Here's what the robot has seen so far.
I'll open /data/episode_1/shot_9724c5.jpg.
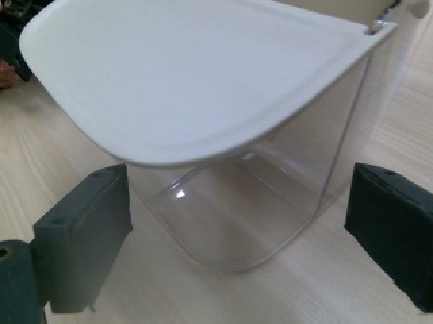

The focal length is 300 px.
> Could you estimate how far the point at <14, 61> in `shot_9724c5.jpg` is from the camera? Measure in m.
0.265 m
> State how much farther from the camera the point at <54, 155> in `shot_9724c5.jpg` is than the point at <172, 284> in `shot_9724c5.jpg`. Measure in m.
0.084 m
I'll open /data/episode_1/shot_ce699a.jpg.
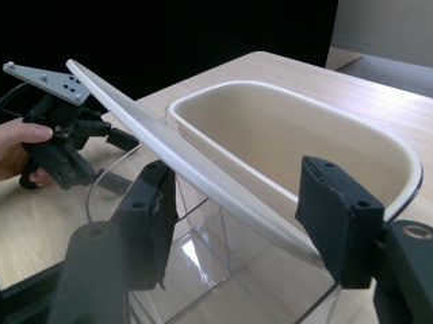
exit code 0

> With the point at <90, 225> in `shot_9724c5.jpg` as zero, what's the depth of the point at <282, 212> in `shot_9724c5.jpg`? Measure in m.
0.122 m
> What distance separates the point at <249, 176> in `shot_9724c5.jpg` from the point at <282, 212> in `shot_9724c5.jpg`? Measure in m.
0.037 m
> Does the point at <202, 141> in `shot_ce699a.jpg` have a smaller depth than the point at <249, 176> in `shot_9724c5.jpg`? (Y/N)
Y
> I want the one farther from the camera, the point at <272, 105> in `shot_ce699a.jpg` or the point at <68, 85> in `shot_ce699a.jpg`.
The point at <68, 85> in `shot_ce699a.jpg`
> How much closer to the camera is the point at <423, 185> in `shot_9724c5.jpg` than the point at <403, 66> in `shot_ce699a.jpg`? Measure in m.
1.495 m
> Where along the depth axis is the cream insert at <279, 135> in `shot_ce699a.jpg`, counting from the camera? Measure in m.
0.232 m
